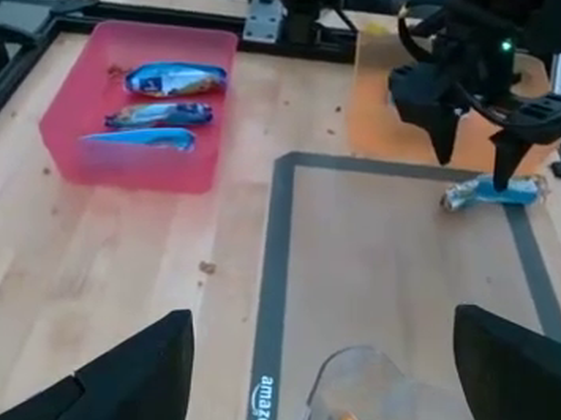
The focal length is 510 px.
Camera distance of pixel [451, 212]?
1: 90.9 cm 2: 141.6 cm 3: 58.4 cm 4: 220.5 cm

3: 58.4 cm

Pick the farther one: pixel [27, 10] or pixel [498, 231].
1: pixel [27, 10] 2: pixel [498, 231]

1: pixel [27, 10]

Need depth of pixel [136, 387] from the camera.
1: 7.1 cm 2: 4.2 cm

1: 7.1 cm

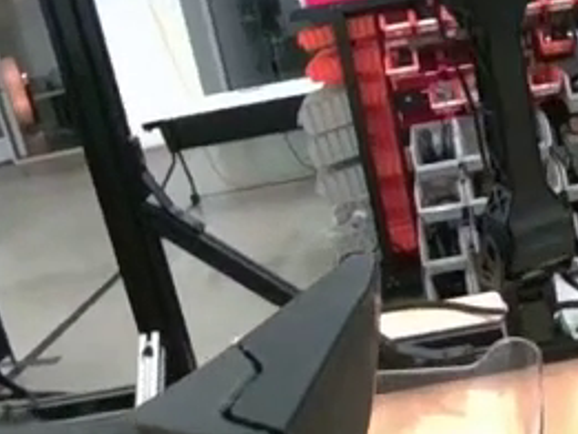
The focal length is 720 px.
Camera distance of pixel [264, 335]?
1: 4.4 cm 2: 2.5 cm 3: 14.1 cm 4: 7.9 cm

4: 7.9 cm

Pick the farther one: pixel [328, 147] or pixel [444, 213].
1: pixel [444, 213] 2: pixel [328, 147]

2: pixel [328, 147]

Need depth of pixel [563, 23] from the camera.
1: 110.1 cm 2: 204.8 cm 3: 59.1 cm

2: 204.8 cm

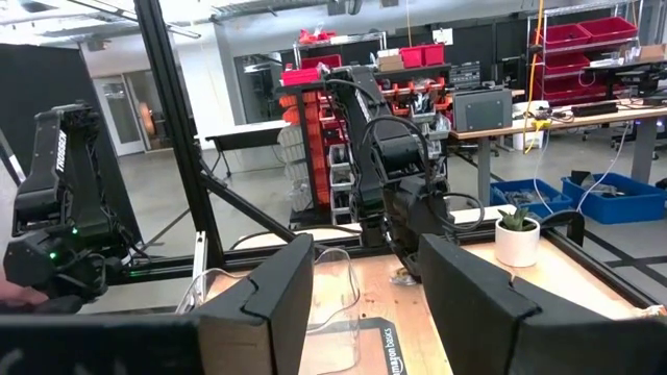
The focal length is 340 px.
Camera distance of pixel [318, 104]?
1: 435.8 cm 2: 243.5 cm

2: 243.5 cm

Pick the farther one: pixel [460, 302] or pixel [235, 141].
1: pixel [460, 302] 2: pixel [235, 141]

2: pixel [235, 141]

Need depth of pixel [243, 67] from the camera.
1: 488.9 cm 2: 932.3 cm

1: 488.9 cm

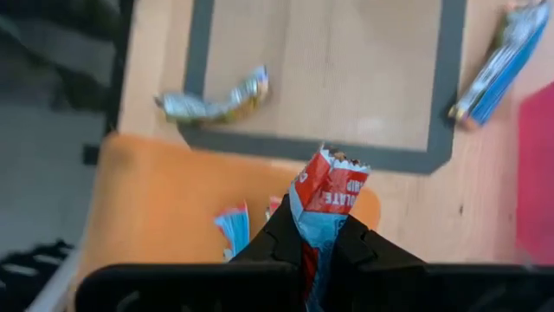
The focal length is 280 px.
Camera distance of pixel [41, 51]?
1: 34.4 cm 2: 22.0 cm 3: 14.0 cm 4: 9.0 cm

1: 34.4 cm

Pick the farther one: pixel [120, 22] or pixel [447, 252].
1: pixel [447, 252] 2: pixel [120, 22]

2: pixel [120, 22]

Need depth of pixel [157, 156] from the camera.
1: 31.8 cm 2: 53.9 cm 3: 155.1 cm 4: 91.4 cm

1: 31.8 cm

